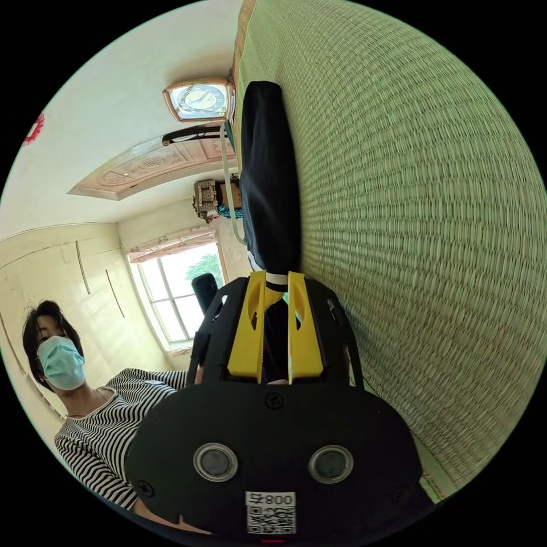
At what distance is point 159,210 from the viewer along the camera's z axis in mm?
2303

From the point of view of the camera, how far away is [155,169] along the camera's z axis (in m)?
1.169

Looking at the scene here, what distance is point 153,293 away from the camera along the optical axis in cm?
291.0

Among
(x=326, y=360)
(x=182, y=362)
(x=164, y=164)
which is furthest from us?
(x=182, y=362)

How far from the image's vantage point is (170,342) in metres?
3.348

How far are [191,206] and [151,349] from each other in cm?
317.8

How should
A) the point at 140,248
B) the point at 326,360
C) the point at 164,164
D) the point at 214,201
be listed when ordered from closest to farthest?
the point at 326,360
the point at 164,164
the point at 214,201
the point at 140,248

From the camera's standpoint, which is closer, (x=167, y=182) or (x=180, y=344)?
(x=167, y=182)

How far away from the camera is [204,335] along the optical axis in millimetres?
72

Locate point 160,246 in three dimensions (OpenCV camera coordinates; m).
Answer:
(-2.116, -0.575, 2.452)

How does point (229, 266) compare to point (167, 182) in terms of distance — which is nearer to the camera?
point (167, 182)

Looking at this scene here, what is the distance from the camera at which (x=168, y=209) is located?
2.339 m

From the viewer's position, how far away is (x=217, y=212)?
6.691ft

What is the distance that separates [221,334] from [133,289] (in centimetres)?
399.9

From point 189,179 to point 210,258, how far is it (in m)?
1.534

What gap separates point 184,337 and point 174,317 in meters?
0.612

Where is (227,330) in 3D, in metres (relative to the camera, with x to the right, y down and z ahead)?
(-0.024, 0.026, 0.074)

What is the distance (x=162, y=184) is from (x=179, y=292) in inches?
86.22

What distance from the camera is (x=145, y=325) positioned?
9.224 ft

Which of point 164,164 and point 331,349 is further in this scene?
point 164,164

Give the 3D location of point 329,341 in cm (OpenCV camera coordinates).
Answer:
(2.5, 3.0, 7.0)

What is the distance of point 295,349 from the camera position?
6.8 cm

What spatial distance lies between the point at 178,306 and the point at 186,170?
273.6 centimetres
